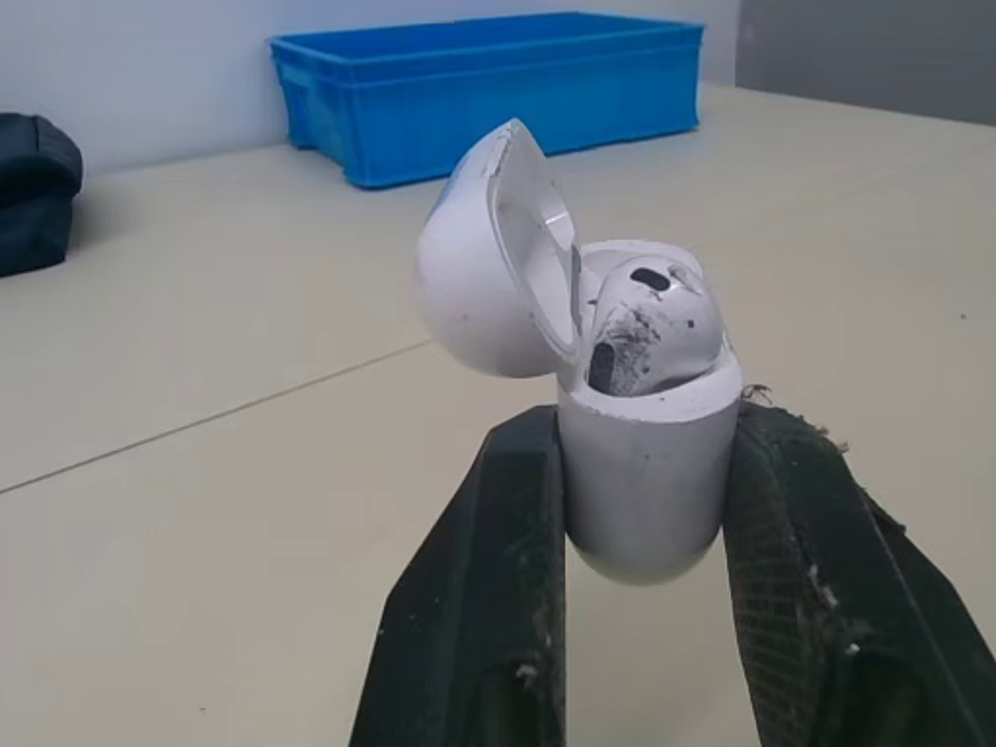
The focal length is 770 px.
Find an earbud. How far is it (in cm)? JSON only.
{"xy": [659, 336], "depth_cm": 7.7}
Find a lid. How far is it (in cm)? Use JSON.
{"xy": [498, 258], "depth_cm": 6.8}
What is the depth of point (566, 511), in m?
0.086
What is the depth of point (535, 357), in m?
0.073
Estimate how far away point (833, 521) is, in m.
0.067
